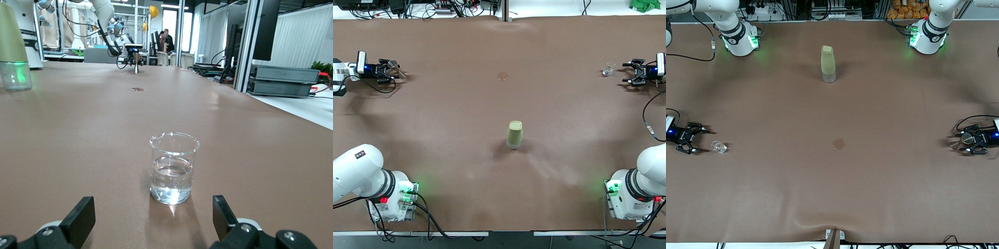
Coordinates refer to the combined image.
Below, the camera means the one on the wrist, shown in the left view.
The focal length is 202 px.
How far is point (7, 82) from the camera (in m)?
0.594
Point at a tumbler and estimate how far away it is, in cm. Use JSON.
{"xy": [173, 169], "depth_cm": 19.1}
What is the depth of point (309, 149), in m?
0.347
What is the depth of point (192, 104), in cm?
59.4
